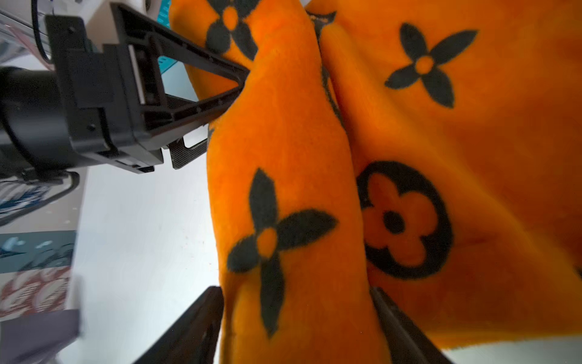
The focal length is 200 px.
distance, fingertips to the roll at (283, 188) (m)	0.048
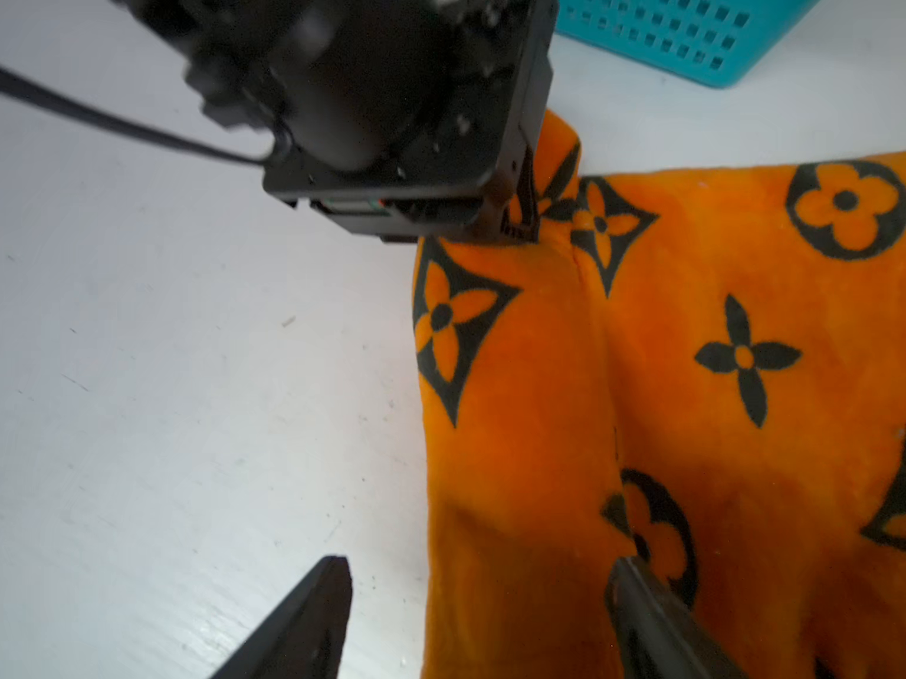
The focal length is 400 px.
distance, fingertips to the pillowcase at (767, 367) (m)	0.174
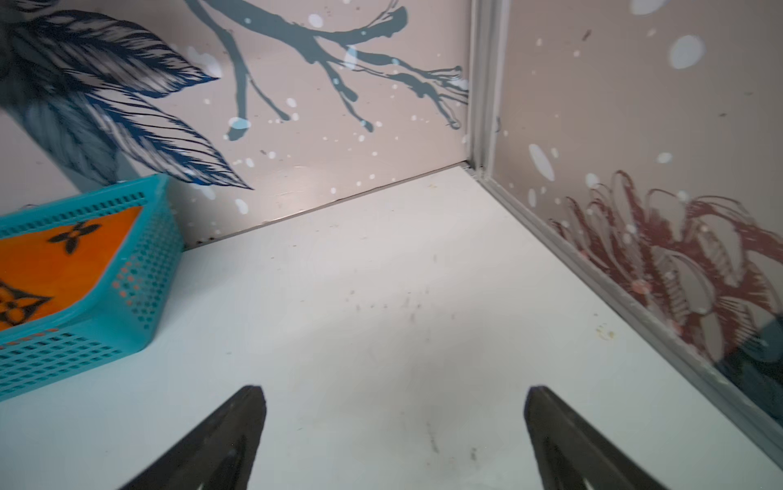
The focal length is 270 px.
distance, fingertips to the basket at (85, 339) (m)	0.375
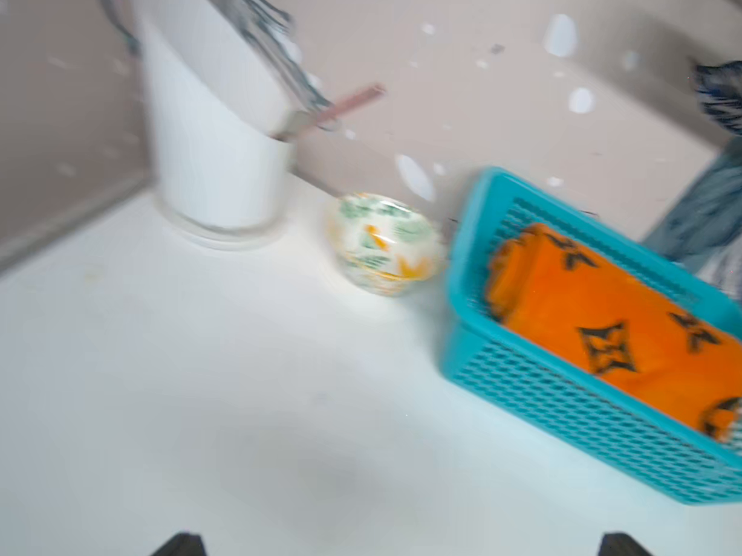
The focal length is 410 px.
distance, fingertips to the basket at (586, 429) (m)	0.312
